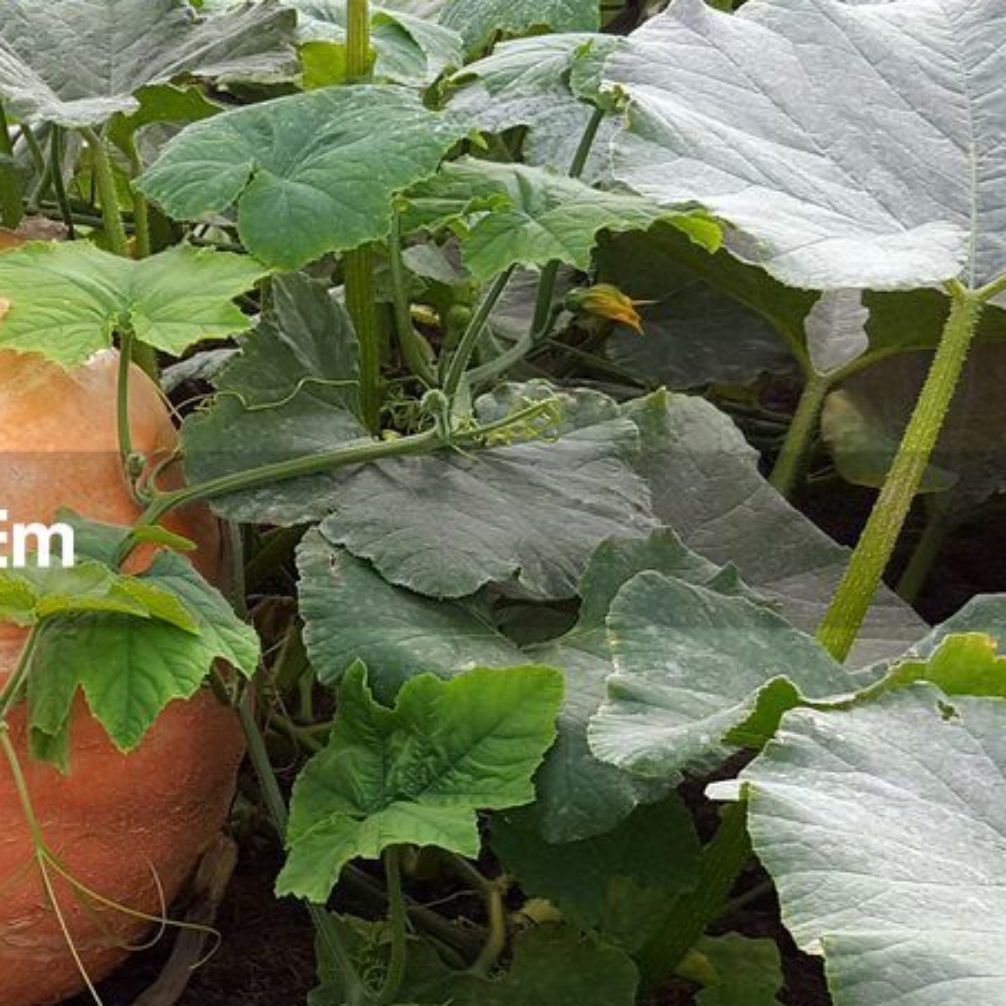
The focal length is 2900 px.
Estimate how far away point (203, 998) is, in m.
1.760
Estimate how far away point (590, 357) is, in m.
1.993
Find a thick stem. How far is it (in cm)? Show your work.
Location: (900, 477)
Edges: (833, 653), (975, 292)
Size in pixels = √((975 − 833)² + (653 − 292)²) = 388 px
Physical size ≈ 20.5 cm
Depth = focal length × physical size ÷ size in pixels = 2900 × 20.5 ÷ 388 = 153.2 cm
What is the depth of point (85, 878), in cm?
168.6
